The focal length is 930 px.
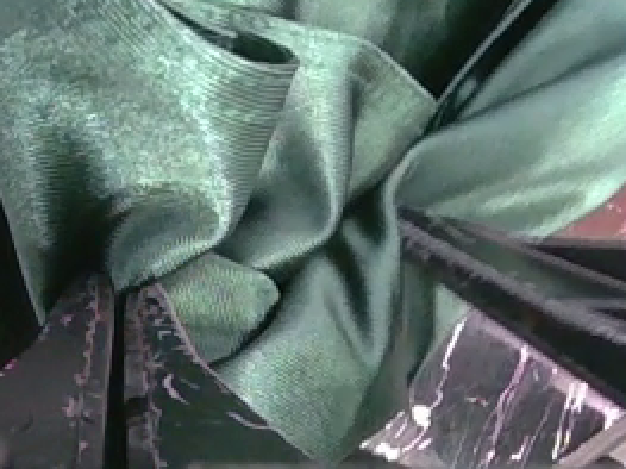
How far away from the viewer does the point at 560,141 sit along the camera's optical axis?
19.9 centimetres

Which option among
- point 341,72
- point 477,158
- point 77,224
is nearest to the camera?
point 77,224

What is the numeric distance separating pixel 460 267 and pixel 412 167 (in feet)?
0.08

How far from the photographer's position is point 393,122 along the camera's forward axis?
18.7cm

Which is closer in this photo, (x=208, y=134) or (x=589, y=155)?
(x=208, y=134)

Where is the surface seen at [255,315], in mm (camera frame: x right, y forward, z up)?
(-11, 169, -14)

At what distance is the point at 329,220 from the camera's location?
17.6 cm

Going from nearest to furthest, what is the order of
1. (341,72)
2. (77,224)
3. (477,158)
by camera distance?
1. (77,224)
2. (341,72)
3. (477,158)

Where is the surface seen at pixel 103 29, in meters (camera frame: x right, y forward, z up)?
(-0.029, 0.124, 0.028)

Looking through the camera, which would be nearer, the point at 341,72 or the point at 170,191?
the point at 170,191

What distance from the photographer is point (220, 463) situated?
0.08 m

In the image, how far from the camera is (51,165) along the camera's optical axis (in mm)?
128

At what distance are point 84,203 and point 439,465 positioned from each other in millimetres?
212

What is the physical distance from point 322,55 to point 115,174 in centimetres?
5.0

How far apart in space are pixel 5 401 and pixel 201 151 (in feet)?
0.20

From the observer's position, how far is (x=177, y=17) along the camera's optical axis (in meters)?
0.14

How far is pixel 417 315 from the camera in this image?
192 mm

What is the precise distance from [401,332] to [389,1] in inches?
2.57

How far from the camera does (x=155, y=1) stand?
5.00 inches

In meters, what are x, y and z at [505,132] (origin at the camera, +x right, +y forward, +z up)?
(0.038, 0.195, 0.021)

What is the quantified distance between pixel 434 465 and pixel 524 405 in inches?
2.47

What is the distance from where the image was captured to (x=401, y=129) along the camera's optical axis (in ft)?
0.62

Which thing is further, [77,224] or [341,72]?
[341,72]
